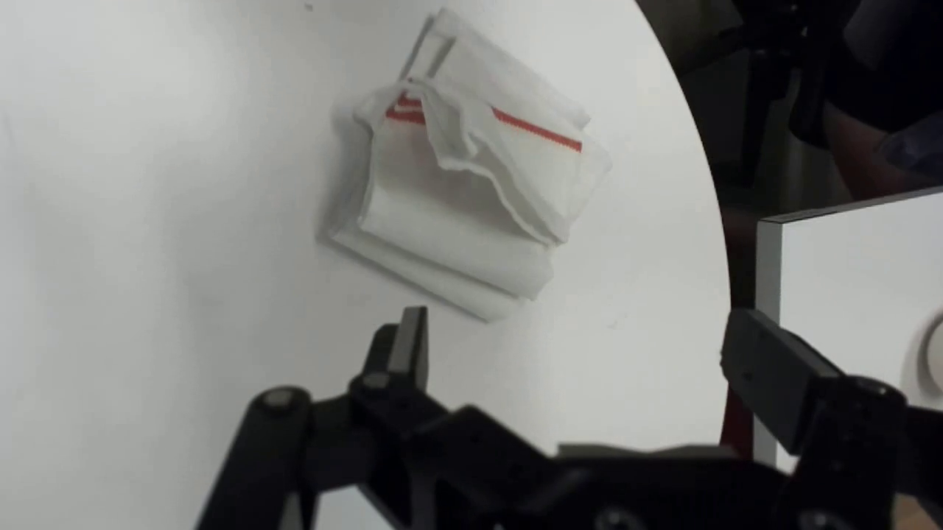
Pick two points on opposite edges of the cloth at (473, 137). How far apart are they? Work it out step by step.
Real size: about 17.3 cm
Opposite edges: (399, 276), (516, 59)
Apparent size = sqrt((516 - 399)^2 + (276 - 59)^2) = 247 px
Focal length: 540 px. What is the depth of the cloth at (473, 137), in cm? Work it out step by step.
Depth = focal length * real size / apparent size = 540 * 17.3 / 247 = 37.8 cm
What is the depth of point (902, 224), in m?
0.56
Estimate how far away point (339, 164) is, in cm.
34.9
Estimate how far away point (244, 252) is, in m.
0.34
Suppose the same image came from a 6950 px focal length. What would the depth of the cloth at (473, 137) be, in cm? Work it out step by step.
Depth = focal length * real size / apparent size = 6950 * 17.3 / 247 = 486.8 cm
